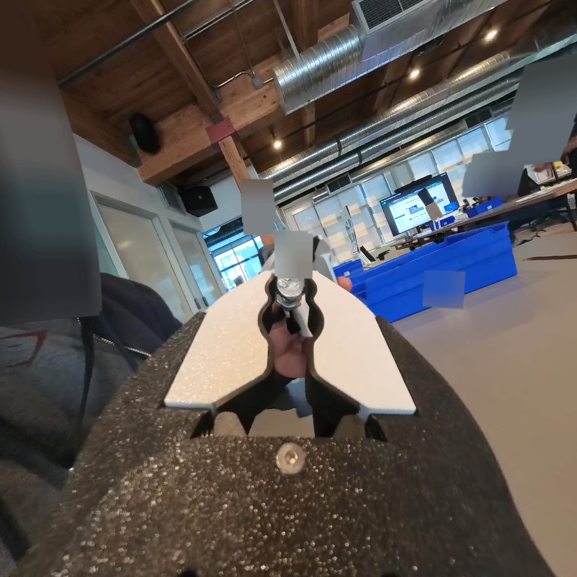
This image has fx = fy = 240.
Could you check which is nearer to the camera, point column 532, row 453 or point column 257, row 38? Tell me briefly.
Going with point column 532, row 453.
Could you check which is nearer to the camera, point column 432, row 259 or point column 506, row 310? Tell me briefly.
Going with point column 506, row 310.
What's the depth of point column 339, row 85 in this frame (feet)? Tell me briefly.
Estimated at 8 feet.
